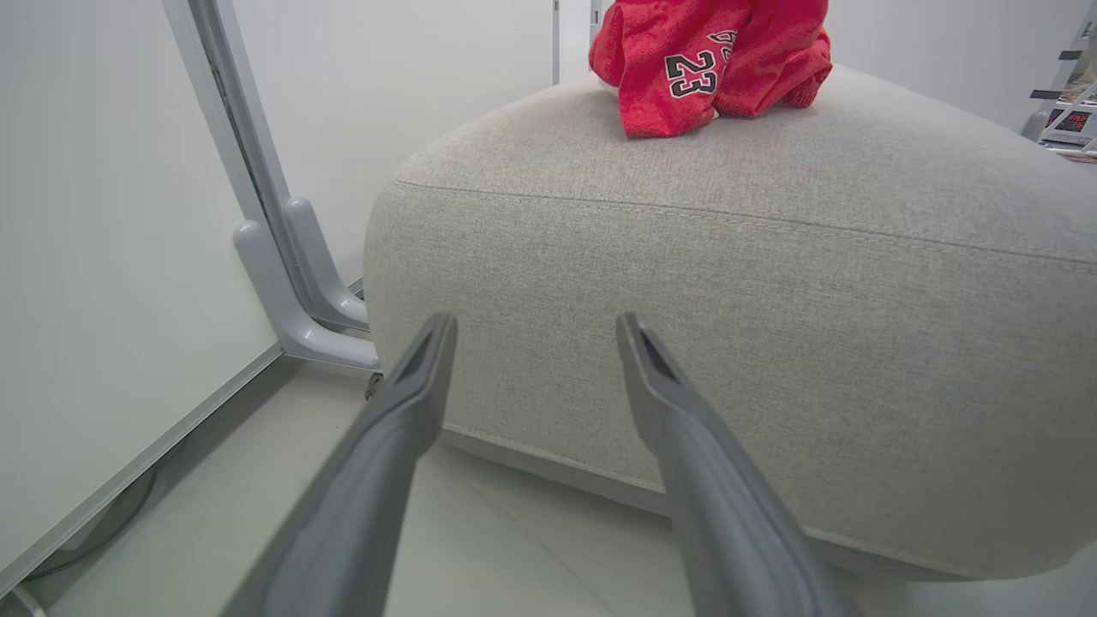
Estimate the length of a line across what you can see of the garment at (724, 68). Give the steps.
True size ~ 17.3 cm
Edge pixels: (591, 68), (830, 68)
Apparent size = 830 - 591 = 239 px
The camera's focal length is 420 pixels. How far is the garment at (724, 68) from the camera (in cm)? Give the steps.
Distance from the camera = focal length * true size / apparent size = 420 * 17.3 / 239 = 30.4 cm
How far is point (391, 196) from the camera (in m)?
0.330
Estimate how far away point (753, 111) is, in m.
0.295
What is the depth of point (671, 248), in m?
0.244
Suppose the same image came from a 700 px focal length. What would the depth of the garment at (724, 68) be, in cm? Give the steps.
Distance from the camera = focal length * true size / apparent size = 700 * 17.3 / 239 = 50.7 cm
